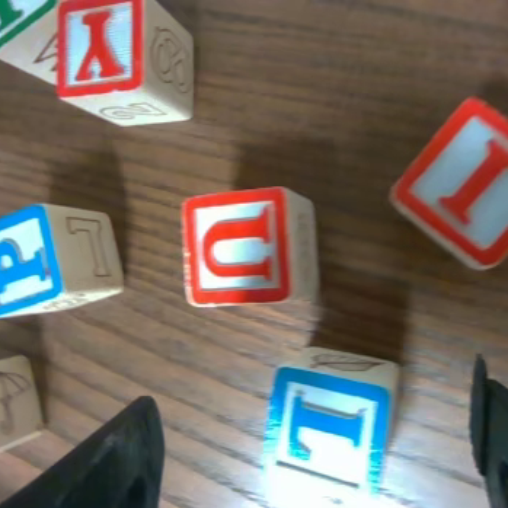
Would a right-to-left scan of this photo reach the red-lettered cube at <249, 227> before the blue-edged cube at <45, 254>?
yes

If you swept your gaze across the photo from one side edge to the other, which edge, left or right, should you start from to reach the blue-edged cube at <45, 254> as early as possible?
left

